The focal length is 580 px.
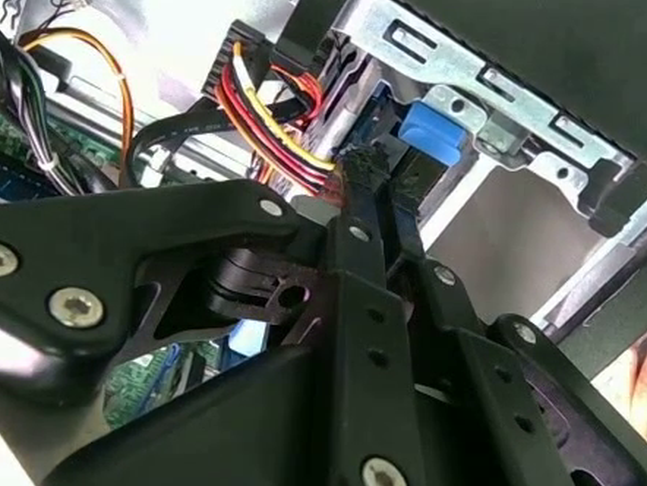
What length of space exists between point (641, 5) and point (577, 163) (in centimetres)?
4.4

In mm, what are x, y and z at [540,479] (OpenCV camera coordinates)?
(28, 30, 74)

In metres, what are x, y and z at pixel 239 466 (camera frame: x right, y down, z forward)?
(-0.010, 0.025, 0.066)

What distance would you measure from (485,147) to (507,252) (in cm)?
9.1

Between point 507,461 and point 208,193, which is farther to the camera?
point 208,193

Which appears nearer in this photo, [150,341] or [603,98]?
[150,341]

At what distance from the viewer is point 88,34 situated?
0.893 ft

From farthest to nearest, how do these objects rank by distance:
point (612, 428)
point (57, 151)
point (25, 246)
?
point (57, 151) → point (612, 428) → point (25, 246)

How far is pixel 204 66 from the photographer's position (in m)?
0.300

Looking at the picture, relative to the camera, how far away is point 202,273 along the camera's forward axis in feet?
0.353

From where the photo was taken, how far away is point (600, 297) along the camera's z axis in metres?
0.162

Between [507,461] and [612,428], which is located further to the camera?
[612,428]

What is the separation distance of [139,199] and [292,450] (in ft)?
0.156

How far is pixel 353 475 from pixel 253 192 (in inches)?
2.56

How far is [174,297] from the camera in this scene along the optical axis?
106 millimetres

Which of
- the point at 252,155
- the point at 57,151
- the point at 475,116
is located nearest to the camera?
the point at 475,116

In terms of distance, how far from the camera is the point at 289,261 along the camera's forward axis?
0.111 meters

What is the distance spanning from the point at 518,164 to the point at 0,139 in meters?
0.271

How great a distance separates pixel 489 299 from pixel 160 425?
191mm

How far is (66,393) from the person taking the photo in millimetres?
68

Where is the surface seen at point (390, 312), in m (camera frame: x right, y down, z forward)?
(0.011, 0.011, 0.094)

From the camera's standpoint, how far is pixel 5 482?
2.49 inches

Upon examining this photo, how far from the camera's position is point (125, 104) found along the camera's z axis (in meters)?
0.281
